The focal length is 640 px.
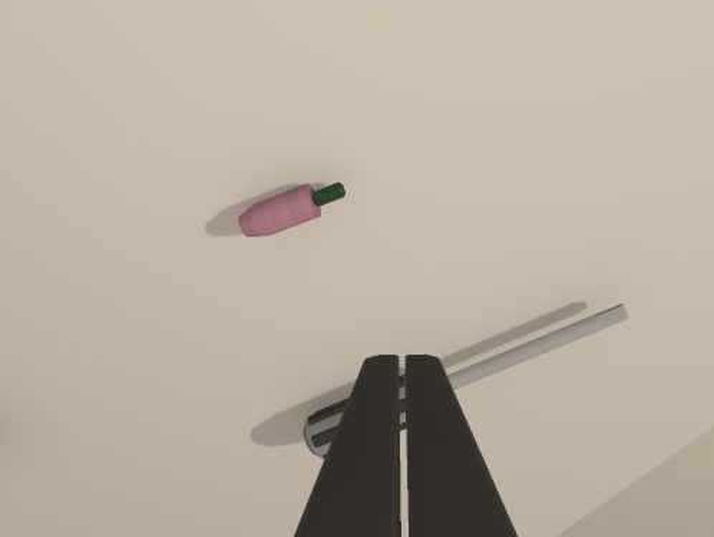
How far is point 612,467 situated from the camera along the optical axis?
32.4 centimetres

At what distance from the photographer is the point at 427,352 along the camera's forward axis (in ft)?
0.894

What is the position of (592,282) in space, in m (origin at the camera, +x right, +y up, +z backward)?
(0.095, -0.006, -0.253)

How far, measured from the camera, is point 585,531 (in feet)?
4.780

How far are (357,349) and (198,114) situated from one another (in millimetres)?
116

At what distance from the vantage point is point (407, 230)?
0.236 meters

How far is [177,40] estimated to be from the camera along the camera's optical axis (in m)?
0.196

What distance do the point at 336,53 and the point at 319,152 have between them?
0.110ft

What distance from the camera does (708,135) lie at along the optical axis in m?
0.217

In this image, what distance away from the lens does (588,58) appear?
7.90 inches

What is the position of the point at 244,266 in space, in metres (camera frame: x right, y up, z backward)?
(-0.042, 0.001, -0.244)

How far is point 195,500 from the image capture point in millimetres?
328

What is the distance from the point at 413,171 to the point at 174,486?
0.671 ft
